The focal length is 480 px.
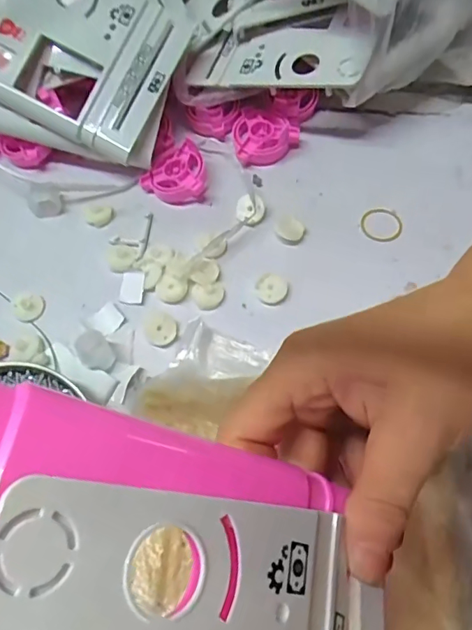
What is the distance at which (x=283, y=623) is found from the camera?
14.4cm

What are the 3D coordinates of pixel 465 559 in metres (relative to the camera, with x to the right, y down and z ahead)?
(0.114, 0.122, 0.241)

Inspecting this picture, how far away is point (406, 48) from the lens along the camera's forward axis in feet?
1.202

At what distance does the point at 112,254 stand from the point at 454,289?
0.262 meters

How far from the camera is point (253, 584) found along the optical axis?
142 millimetres

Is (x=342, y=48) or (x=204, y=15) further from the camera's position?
(x=204, y=15)

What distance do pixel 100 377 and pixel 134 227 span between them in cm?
12.6

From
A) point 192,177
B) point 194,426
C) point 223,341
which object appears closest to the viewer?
point 194,426

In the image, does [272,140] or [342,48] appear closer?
[342,48]

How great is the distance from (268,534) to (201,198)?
11.75 inches

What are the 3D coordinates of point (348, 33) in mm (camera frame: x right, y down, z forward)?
(81, -205, 351)

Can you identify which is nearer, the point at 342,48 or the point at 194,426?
the point at 194,426

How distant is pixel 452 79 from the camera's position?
1.321 ft

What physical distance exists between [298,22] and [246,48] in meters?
0.045

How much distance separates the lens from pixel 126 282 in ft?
1.194

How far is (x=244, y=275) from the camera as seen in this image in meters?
0.359

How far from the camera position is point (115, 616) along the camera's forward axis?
115 millimetres

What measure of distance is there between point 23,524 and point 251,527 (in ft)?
0.220

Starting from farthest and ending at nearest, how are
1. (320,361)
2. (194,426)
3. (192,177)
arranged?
(192,177)
(194,426)
(320,361)

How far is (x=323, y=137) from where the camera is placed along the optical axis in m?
0.415

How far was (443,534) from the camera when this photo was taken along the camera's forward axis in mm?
244

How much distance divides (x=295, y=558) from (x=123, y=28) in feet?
1.233

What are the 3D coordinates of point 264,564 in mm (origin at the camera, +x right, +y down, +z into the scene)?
(9, 75, 146)
